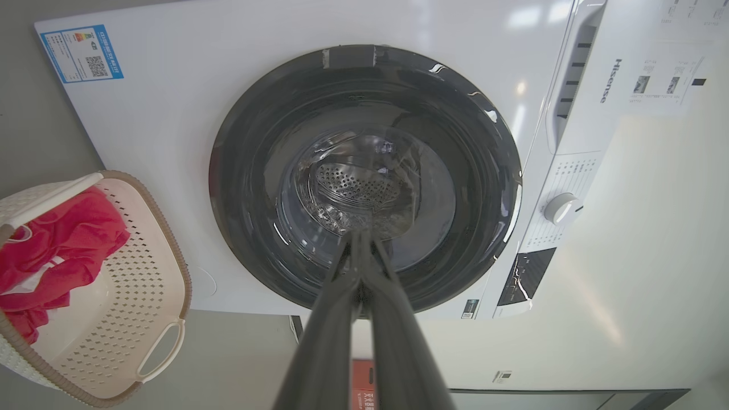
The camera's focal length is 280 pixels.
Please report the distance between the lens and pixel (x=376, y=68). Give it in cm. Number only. 34.0
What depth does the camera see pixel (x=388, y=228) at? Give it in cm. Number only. 53.1
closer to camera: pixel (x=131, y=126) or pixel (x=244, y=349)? pixel (x=131, y=126)
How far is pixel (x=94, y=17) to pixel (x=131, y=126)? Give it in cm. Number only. 15.3
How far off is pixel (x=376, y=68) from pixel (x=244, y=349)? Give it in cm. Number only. 105.7
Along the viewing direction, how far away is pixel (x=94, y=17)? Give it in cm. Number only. 35.5
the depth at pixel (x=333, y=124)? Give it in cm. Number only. 42.0
